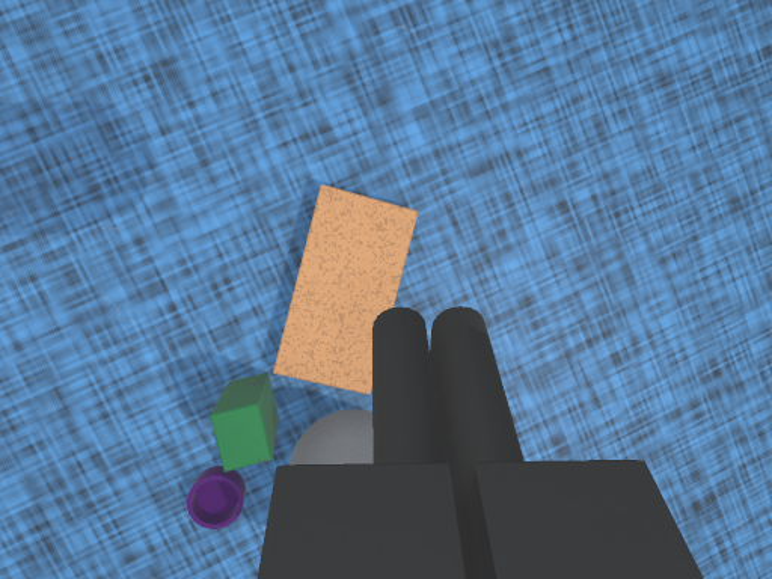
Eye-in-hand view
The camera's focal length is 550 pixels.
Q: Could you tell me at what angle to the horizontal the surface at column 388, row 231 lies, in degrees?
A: 0
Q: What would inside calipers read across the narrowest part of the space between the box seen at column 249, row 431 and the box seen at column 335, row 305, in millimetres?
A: 5
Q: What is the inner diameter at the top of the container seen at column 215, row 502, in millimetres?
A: 28
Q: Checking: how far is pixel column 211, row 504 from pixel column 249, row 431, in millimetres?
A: 102
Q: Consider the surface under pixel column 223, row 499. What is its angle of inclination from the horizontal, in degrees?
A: 0
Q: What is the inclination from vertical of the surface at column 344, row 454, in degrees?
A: 0
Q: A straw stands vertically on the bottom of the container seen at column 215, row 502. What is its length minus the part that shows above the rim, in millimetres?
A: 13
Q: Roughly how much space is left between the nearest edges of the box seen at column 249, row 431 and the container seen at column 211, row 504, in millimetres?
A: 26
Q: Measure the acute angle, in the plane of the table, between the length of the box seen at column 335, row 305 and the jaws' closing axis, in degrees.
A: 75
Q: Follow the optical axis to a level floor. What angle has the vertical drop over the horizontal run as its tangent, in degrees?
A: 81
